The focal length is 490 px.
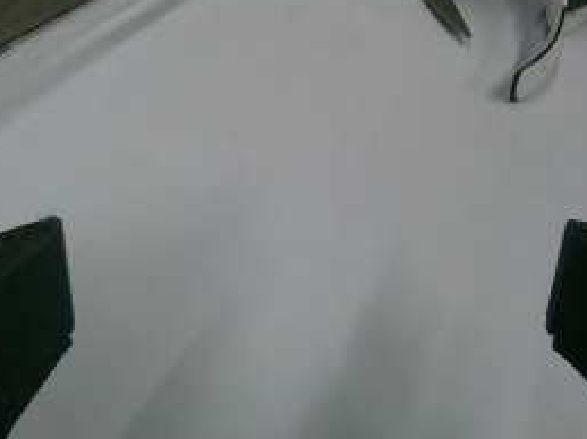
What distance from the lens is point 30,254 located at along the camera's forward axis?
0.071 metres

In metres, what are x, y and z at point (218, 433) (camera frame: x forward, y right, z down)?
(0.125, -0.019, 0.054)

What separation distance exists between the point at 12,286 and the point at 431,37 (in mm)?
255

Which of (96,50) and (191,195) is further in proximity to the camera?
(96,50)

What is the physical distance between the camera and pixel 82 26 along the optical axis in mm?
215

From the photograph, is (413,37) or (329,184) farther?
(413,37)

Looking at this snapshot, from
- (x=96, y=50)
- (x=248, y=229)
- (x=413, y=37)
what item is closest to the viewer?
(x=248, y=229)

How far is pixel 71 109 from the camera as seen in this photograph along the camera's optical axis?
0.183 metres

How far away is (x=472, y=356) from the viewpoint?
0.154m

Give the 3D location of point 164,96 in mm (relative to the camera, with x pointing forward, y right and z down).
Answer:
(198, -53, -51)

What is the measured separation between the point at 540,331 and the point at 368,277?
58mm

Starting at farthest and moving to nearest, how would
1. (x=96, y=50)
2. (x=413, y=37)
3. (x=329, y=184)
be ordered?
1. (x=413, y=37)
2. (x=96, y=50)
3. (x=329, y=184)

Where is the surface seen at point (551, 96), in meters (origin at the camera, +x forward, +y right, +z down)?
(0.254, 0.131, -0.063)

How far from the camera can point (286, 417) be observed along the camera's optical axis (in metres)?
0.131

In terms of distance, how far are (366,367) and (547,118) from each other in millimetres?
166

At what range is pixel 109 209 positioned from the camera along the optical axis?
0.522 feet

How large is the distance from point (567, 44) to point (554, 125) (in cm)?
8.7

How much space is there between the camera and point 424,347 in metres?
0.153

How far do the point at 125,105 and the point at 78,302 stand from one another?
87mm

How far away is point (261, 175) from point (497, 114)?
125 millimetres

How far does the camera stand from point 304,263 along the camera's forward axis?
162mm

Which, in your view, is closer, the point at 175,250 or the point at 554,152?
the point at 175,250

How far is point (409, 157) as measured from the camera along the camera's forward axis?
8.05 inches
